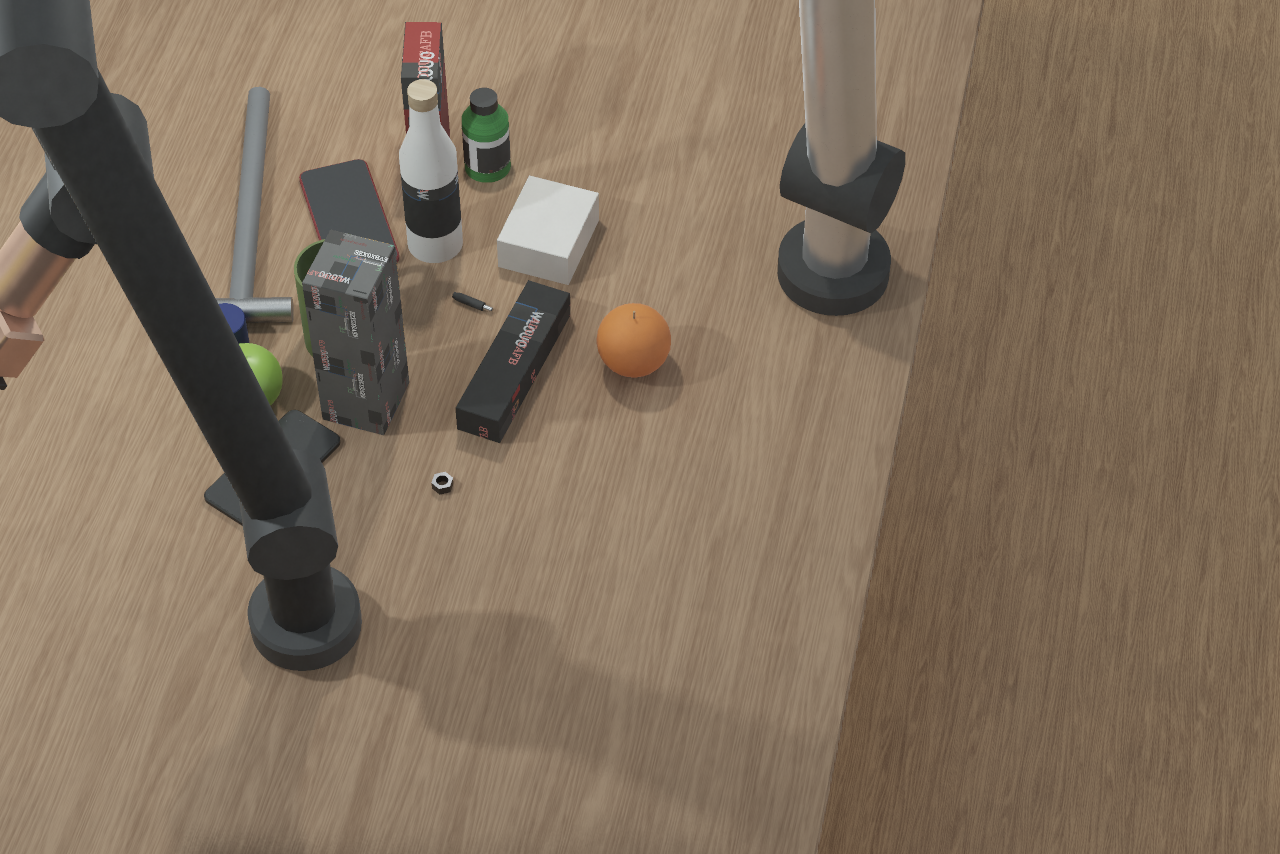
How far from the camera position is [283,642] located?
242.4 centimetres

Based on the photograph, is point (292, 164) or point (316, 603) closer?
point (316, 603)

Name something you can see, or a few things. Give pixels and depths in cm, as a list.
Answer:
- box (357, 331): 249.5 cm
- phone (346, 201): 280.7 cm

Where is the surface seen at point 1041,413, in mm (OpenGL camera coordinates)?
(551, 19, -3518)

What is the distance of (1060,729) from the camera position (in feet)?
10.531

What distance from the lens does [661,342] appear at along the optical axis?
262.7cm

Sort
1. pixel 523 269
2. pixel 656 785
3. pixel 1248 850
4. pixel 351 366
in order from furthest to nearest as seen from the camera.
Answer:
pixel 1248 850 > pixel 523 269 > pixel 351 366 > pixel 656 785

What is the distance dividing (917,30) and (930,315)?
27.99 inches

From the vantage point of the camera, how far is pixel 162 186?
283.0 cm

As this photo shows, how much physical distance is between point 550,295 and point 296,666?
0.501 m

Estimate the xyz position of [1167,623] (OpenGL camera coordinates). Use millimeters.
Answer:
(680, -253, -3308)

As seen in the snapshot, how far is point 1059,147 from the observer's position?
150.68 inches

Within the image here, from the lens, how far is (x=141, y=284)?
6.595 ft

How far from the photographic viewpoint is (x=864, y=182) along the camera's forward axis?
8.455 ft

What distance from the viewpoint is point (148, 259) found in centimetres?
198.9

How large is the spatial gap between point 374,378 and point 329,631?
10.62 inches

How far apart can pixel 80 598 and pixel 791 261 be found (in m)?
0.816

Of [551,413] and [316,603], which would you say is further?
[551,413]
